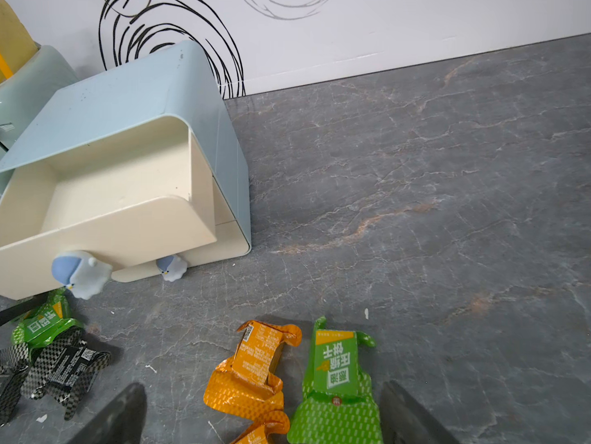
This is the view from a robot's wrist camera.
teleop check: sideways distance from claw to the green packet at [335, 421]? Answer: right 4.9 cm
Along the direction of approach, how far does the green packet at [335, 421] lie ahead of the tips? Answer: 5.4 cm
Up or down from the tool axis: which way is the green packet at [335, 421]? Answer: down
